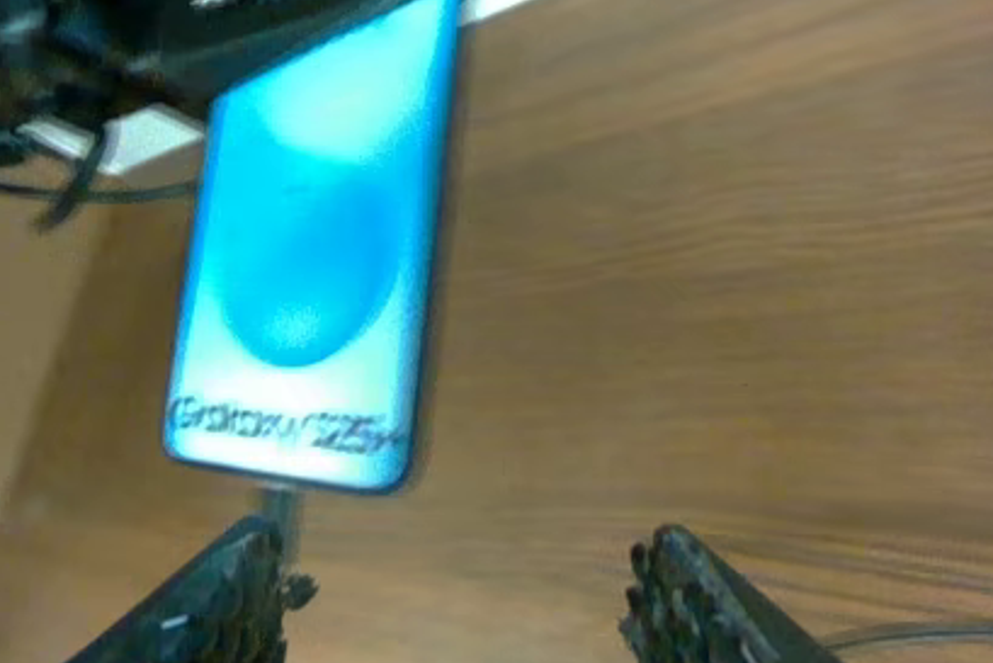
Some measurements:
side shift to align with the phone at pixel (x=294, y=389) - 4 cm to the left
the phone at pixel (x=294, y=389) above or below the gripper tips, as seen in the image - above
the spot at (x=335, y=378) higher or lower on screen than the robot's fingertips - higher
